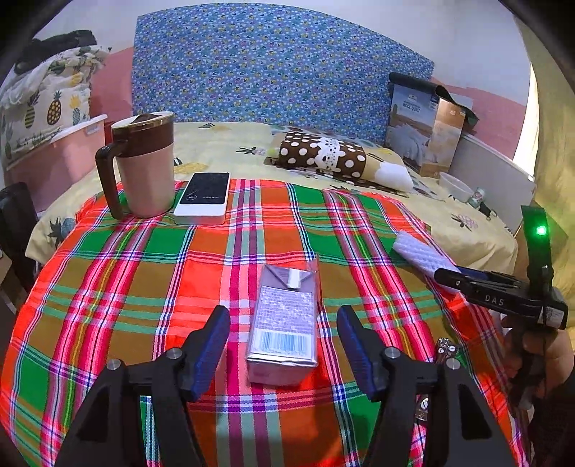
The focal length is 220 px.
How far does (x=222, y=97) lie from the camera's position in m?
0.99

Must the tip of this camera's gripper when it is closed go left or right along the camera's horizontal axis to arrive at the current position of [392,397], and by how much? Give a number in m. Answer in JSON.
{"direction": "right", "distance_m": 0.034}

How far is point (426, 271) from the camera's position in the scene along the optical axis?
9.35 inches

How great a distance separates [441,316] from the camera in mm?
200

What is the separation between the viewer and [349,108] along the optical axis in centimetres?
113.2

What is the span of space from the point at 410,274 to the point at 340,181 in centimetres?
50.0

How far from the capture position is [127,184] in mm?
225

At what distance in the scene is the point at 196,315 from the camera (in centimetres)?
16.8

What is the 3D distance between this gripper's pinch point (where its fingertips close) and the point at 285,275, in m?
0.03

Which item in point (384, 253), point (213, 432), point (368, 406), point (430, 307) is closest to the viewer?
point (213, 432)

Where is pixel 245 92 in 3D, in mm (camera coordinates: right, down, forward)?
(-222, -902, 997)

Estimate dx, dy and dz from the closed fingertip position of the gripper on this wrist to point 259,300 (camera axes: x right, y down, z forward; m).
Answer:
(-0.015, -0.006, 0.000)

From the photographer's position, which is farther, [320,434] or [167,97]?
[167,97]

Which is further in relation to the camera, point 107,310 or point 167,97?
point 167,97

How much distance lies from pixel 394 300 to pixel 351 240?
10.0 cm

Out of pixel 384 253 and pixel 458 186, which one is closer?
pixel 384 253

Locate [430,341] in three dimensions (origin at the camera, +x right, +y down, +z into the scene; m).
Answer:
(0.147, 0.090, 0.177)

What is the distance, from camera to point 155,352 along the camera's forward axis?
13.6 cm

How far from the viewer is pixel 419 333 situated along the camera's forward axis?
0.18 m

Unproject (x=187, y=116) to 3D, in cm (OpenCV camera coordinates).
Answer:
(-57.1, -79.0, 101.8)

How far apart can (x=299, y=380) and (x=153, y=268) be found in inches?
6.75

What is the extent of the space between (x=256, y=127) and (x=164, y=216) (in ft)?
3.33

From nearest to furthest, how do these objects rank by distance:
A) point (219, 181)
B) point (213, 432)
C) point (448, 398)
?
1. point (448, 398)
2. point (213, 432)
3. point (219, 181)

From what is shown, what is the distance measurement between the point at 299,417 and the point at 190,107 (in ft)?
4.59

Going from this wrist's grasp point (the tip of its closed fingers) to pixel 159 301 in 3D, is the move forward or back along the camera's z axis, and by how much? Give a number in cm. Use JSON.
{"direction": "forward", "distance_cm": 3.9}

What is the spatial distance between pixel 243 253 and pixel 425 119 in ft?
4.08

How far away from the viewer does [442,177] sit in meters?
0.93
